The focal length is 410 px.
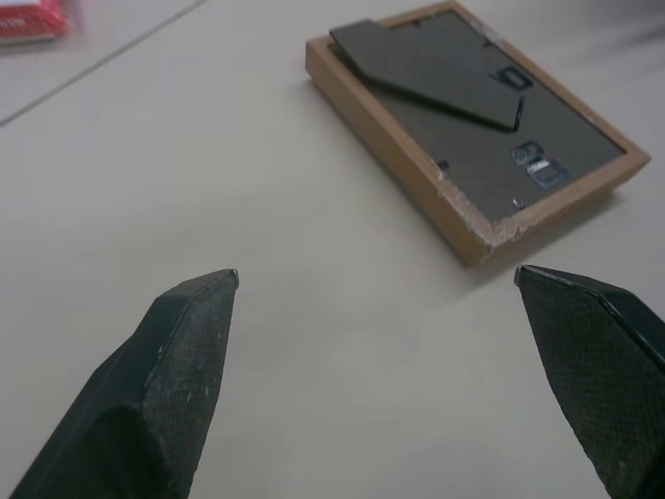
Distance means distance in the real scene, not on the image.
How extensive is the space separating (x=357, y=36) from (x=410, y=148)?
8.7 cm

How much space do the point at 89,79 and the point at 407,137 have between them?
188mm

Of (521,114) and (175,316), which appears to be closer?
(175,316)

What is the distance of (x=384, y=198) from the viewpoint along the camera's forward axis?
20.3 centimetres

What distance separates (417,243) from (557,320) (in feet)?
0.353

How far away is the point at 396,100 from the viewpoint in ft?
0.697

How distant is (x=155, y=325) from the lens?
0.222 ft

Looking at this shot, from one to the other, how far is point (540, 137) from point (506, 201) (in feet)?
0.170

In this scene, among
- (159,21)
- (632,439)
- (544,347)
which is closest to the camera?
(632,439)

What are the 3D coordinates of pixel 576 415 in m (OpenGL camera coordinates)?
(0.048, -0.032, -0.080)

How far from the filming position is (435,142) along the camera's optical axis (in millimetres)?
199

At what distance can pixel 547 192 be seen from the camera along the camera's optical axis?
0.188m

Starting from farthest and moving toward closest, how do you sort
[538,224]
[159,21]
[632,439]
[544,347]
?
[159,21], [538,224], [544,347], [632,439]

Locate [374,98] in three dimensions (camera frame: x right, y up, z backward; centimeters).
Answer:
(2.2, 7.9, -21.1)

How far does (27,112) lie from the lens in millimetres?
223

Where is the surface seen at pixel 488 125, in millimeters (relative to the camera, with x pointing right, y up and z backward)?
(81, 65, -210)

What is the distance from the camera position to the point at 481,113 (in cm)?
20.9

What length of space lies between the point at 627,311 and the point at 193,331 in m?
0.075

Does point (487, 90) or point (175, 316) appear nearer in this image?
point (175, 316)

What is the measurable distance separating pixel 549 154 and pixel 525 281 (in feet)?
0.426

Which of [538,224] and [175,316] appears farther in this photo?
[538,224]

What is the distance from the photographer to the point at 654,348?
0.202ft

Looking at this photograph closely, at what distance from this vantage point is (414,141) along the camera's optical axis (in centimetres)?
19.8
